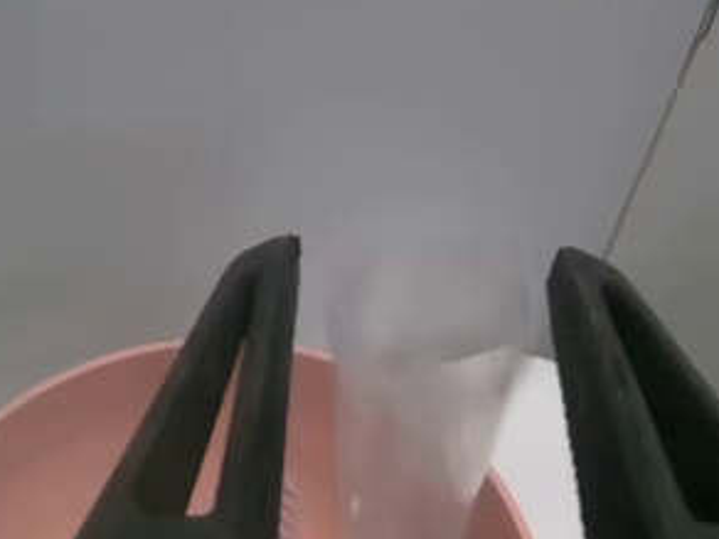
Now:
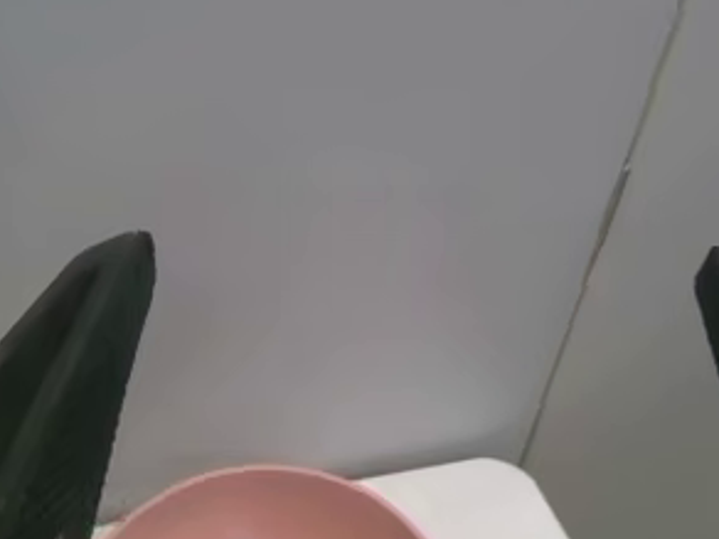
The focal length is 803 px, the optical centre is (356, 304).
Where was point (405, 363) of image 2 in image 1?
[430, 213]
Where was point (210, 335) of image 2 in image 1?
[150, 145]
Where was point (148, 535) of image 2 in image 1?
[50, 439]
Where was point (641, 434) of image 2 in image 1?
[708, 338]
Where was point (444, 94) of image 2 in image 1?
out of view
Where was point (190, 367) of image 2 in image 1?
[121, 198]
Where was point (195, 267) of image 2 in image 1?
[123, 15]
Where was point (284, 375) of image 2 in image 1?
[261, 220]
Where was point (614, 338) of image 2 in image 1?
[700, 198]
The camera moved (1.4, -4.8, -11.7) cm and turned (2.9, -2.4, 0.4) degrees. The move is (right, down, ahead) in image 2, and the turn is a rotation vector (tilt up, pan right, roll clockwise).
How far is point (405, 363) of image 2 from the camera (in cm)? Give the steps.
Same point in image 1: (430, 213)
Lens distortion: small
With the camera's turn undone = (430, 213) rotated by (-2.9, 2.4, -0.4) degrees = (463, 253)
Shift in y = 253 - 363 = -110 px
Pixels from centre = 253 - 304 = -51 px
Depth = (focal length × move down - pixels from centre × move ahead) / shift = (803 × (-4.8) - (-51) × (-11.7)) / (-110) = (-3854.4 - 596.7) / (-110) = -4451.1 / (-110) = 40.5 cm
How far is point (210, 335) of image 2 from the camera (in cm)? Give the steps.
Same point in image 1: (150, 145)
Lens distortion: small
With the camera's turn undone = (150, 145) rotated by (-2.9, 2.4, -0.4) degrees = (186, 189)
Shift in y = 189 - 335 = -146 px
Pixels from centre = 189 - 304 = -115 px
Depth = (focal length × move down - pixels from centre × move ahead) / shift = (803 × (-4.8) - (-115) × (-11.7)) / (-146) = (-3854.4 - 1345.5) / (-146) = -5199.9 / (-146) = 35.6 cm
